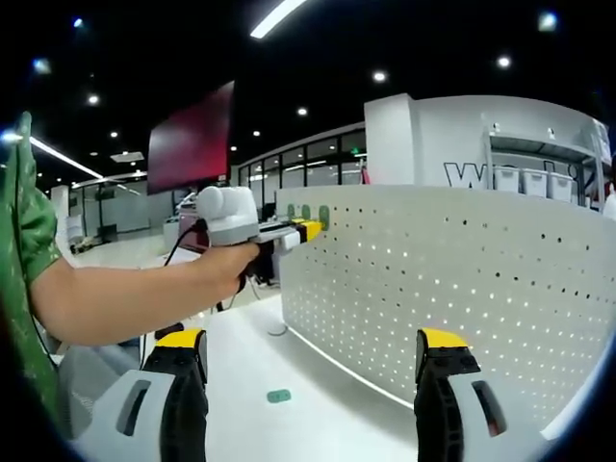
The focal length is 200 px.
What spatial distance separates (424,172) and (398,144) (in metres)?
0.498

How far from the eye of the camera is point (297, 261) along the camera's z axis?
439mm

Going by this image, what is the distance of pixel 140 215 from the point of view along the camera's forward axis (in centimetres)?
425.5

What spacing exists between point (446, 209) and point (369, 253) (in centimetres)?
13.2

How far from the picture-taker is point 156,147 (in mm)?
681

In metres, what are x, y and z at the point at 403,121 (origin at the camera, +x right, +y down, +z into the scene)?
(1.170, -1.480, 2.081)

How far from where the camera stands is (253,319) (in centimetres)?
56.6

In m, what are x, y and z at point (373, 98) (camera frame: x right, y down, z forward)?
(0.979, -2.193, 2.535)

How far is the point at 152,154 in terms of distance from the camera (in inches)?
27.50

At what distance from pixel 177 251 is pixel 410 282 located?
1009mm

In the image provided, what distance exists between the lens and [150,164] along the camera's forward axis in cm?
71.4

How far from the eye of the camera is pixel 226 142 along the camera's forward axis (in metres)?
0.534

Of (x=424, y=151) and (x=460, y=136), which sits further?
(x=424, y=151)

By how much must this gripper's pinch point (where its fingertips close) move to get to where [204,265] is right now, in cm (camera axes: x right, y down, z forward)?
(-13.9, -2.3, 9.0)

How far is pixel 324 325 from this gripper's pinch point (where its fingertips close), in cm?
30.2

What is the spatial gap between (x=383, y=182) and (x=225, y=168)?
2342mm

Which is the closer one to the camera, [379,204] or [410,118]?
[379,204]

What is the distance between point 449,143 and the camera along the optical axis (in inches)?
74.93

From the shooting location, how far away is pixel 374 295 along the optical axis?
294 millimetres

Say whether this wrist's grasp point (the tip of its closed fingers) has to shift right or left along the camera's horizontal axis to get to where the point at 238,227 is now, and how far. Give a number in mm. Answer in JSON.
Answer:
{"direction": "left", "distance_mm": 99}

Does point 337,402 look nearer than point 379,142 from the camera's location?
Yes

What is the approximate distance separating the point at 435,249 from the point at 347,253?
145 millimetres

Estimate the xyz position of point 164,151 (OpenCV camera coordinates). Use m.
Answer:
(-0.648, -0.382, 0.661)

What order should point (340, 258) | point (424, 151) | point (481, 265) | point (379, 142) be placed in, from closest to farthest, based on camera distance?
point (481, 265)
point (340, 258)
point (424, 151)
point (379, 142)

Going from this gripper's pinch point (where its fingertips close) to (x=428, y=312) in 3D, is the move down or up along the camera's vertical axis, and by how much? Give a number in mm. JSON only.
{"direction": "down", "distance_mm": 43}

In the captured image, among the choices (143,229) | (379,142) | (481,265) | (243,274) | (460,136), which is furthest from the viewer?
(143,229)

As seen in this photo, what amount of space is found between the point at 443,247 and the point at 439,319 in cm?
9.5
